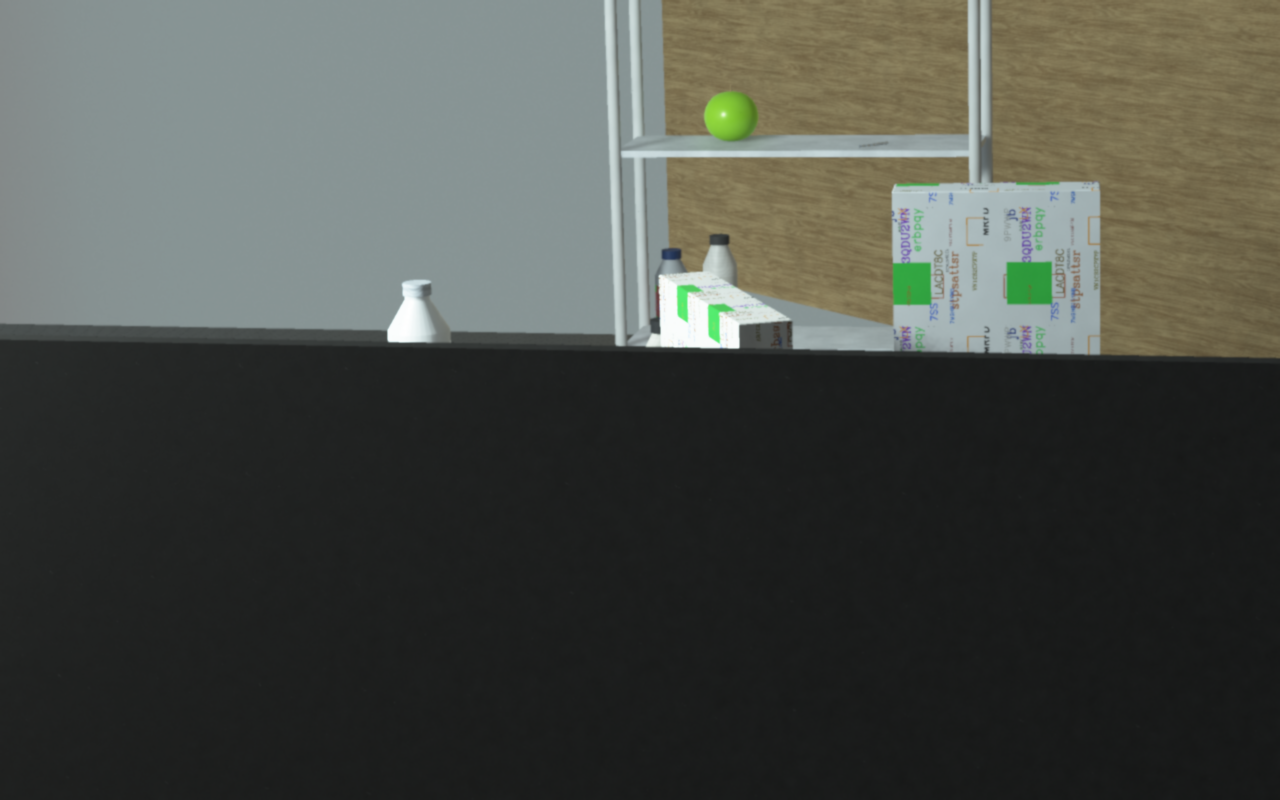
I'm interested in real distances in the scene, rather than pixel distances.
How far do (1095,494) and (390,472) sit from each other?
0.554m

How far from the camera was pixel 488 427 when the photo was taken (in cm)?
239.2

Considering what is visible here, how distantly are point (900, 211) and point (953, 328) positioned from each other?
12.7 cm

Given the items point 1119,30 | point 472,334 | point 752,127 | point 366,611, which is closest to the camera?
point 366,611

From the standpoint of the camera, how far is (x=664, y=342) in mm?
3045

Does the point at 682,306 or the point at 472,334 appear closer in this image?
the point at 682,306

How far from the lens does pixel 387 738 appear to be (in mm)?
2472

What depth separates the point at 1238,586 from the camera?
2278 millimetres

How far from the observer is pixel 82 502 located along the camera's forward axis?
2491 mm

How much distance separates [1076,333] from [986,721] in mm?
719

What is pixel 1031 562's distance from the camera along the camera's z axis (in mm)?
2312

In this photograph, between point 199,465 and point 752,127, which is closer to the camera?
point 199,465

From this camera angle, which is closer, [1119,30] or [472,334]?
[1119,30]

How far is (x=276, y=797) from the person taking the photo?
2507 millimetres

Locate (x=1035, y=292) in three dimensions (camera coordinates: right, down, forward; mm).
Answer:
(384, -104, 2973)

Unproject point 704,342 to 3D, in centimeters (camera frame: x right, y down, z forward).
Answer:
(6.1, -5.4, 290.0)

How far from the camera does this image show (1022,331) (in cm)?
298.3

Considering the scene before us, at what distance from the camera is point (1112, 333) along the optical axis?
6951 mm

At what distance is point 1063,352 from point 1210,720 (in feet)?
2.414

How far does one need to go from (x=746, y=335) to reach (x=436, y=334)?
1.741 ft

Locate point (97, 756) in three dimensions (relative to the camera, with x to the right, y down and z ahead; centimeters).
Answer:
(-45.0, 29.6, 253.9)

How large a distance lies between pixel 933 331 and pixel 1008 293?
0.082 meters

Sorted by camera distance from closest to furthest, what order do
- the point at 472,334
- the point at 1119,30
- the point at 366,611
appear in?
the point at 366,611 → the point at 1119,30 → the point at 472,334
